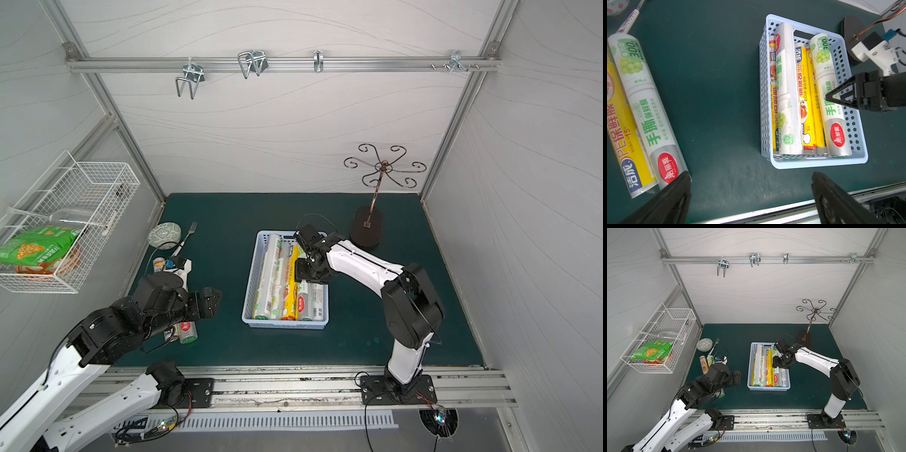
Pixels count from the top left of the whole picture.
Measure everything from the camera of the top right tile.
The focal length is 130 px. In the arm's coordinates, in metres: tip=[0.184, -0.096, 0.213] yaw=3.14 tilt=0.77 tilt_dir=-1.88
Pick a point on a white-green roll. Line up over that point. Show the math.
White-green roll: at (828, 108)
Spot straight below the gripper: (728, 157)
Error right in the picture ≈ 0.229 m
Error up in the picture ≈ 0.103 m
Picture right, in the arm's axes = (cos(yaw), sin(yaw)) = (cos(3.14), sin(3.14)) = (-1.000, 0.002)
Picture up, in the arm's axes = (-sin(yaw), cos(yaw)) = (-0.002, -1.000)
Move = error right × picture right + error up × picture up = 0.229 × (-1.000, 0.002) + 0.103 × (-0.002, -1.000) = (-0.229, -0.103) m
Goal = tip + move = (0.184, -0.096) + (-0.229, -0.103) = (-0.045, -0.199) m
Length of the move = √((-0.229)² + (-0.103)²) = 0.251 m
Already lined up (within 0.02 m)? 0.251 ≥ 0.02, so no
